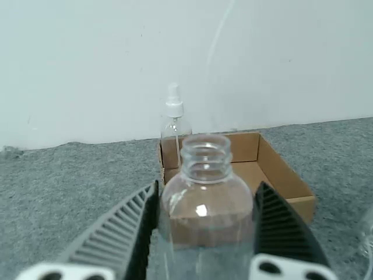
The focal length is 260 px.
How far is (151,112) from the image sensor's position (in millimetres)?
581

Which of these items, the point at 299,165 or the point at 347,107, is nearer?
the point at 299,165

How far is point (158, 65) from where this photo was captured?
0.53m

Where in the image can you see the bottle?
(206, 157)

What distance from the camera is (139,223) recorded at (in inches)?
3.93

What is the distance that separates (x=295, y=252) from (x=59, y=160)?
1.789 feet

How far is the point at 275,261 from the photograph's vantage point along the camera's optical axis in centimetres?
7.6

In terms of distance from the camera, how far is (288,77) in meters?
0.57

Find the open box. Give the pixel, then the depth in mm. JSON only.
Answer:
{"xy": [280, 169], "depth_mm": 416}

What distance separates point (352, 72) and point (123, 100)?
501mm

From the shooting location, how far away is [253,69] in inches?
21.65

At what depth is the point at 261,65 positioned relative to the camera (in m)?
0.55

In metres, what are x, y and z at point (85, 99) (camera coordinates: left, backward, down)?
(0.209, -0.552, -0.088)

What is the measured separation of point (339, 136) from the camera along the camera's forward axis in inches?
21.43

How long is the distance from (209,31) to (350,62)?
315 millimetres

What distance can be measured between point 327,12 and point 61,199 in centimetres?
59.7

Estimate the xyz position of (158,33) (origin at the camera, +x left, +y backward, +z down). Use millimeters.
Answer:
(52, -504, -207)
